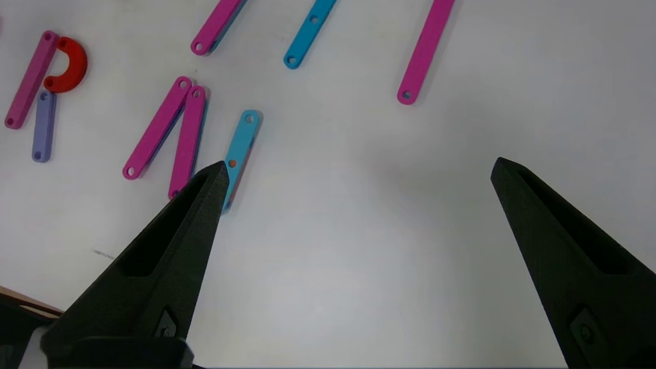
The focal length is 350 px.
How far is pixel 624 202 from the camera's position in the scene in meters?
0.312

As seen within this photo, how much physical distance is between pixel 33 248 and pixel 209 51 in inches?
12.16

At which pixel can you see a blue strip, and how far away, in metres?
[240,145], 0.366 metres

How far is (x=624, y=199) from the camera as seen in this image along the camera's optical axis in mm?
313

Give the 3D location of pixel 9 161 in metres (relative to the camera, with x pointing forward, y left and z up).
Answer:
(0.423, 0.386, 0.028)

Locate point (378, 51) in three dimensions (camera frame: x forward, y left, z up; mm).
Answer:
(364, -53, 140)

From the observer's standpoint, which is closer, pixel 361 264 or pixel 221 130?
pixel 361 264

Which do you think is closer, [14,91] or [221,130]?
[221,130]

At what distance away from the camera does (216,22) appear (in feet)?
1.257

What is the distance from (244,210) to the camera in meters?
0.367

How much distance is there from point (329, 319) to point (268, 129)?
20.6 centimetres

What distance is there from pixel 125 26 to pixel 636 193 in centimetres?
57.2

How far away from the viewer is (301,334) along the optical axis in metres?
0.343

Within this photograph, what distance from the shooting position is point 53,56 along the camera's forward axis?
0.425 meters

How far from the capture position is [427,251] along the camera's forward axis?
1.092ft

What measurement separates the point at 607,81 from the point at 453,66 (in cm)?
14.5

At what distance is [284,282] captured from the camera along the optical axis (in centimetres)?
35.2

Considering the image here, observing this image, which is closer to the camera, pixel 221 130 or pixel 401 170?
pixel 401 170
